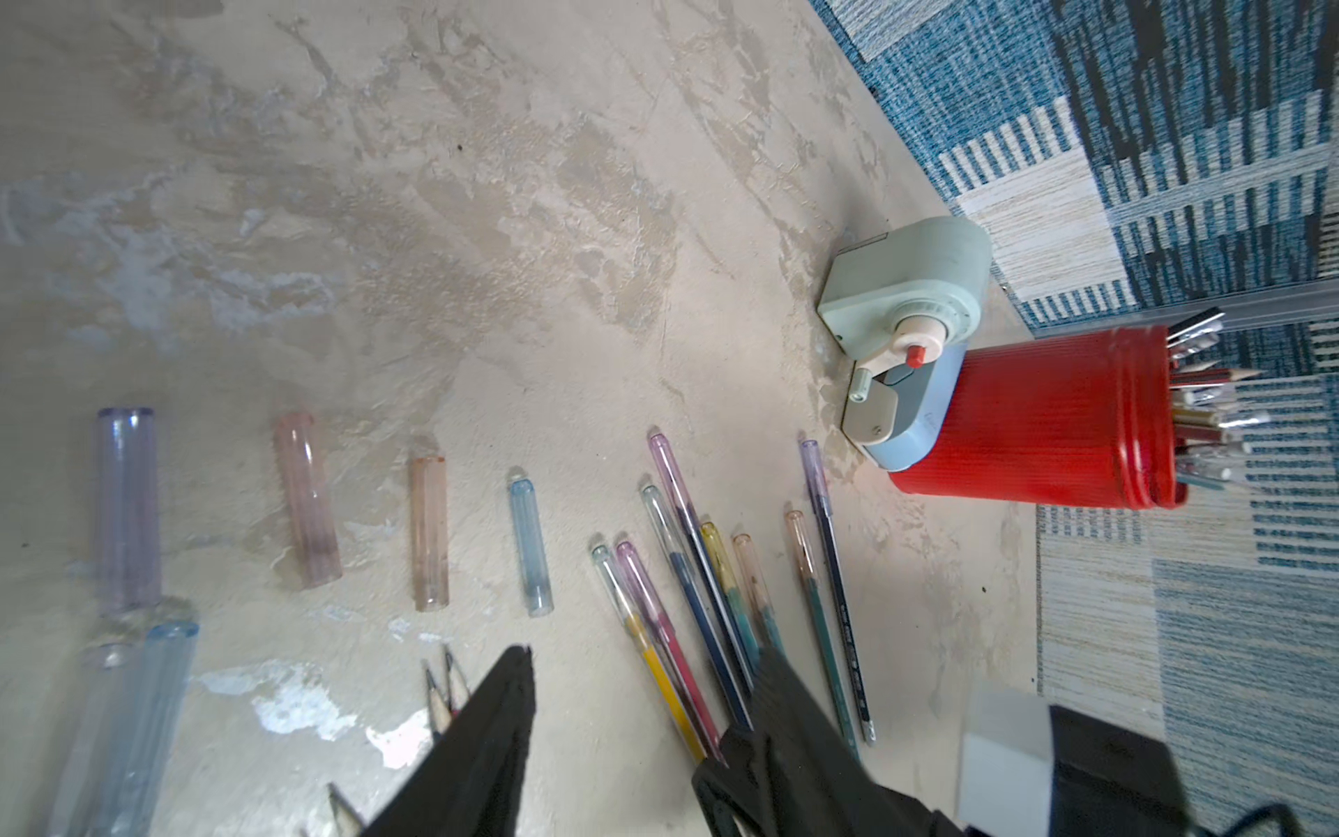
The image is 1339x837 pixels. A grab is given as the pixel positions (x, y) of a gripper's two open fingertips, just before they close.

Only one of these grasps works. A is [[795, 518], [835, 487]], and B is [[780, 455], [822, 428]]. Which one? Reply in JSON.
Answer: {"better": "A", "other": "off_balance"}

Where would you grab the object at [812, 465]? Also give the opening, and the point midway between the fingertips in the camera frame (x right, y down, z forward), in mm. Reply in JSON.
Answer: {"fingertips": [[802, 536], [838, 511]], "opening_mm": 44, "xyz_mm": [110, 69, 297]}

